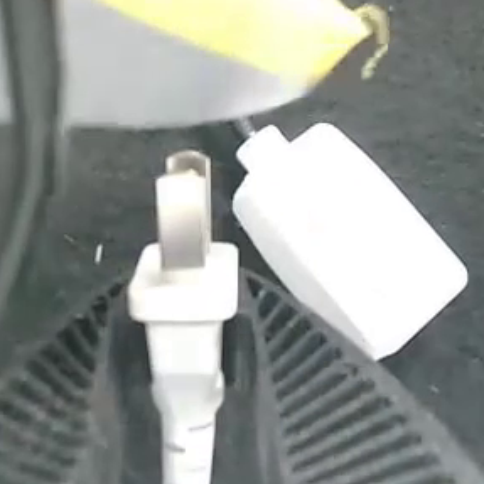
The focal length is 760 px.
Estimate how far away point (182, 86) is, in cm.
9.2
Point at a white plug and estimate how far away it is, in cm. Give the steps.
Position in the image: (322, 213)
Endpoints: (249, 138), (424, 325)
Apparent size = √((424 - 249)² + (325 - 138)²) = 256 px
True size ≈ 5.6 cm
Depth = focal length × true size / apparent size = 760 × 5.6 / 256 = 16.6 cm
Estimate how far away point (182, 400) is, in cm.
11.9
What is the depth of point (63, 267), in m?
0.167
